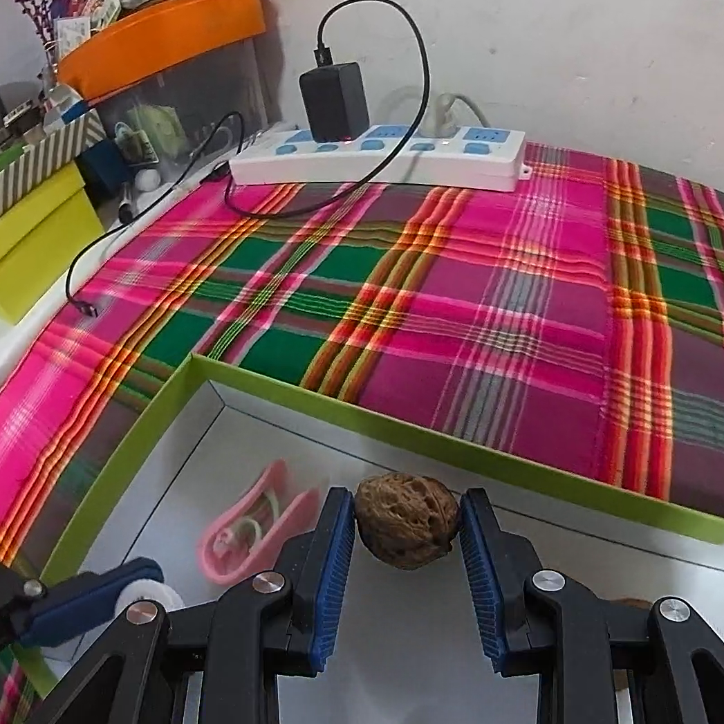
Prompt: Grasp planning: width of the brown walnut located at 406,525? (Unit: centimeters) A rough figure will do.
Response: 3 cm.

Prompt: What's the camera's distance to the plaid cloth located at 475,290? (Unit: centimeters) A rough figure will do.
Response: 21 cm.

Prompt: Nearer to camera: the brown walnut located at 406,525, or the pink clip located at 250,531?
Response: The brown walnut.

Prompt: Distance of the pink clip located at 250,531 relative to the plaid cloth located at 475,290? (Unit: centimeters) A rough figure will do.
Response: 15 cm.

